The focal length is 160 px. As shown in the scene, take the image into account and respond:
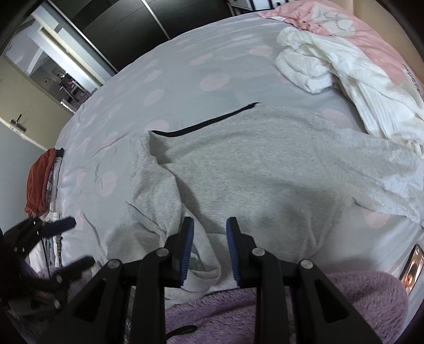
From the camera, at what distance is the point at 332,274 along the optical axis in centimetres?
12.6

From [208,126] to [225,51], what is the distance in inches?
11.45

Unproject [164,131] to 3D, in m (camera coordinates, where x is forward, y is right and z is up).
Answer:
(0.292, -0.092, 0.087)

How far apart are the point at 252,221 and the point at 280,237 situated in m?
0.041

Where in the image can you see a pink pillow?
(331,24)

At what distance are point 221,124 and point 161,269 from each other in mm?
231

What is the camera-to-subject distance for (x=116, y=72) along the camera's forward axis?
132.5 cm

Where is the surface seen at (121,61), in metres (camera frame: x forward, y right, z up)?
(1.226, -1.010, 1.290)

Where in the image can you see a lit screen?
(412,267)

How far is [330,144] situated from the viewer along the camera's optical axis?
0.185m

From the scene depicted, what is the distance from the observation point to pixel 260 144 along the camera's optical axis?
0.728ft

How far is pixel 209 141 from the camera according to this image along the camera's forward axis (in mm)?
248

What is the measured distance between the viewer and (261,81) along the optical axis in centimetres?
26.7

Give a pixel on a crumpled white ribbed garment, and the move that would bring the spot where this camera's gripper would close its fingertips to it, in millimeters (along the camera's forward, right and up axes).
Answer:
[331, 71], offset (44, 199, 216)

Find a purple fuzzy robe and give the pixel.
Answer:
(291, 312)

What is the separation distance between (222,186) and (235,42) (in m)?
0.451

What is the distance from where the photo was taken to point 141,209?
0.222m

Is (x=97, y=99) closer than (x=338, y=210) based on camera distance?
No

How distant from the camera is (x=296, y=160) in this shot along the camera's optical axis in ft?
0.644

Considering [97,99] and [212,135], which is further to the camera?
[97,99]

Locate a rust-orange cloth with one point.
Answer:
[39,182]

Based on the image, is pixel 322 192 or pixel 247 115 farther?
pixel 247 115
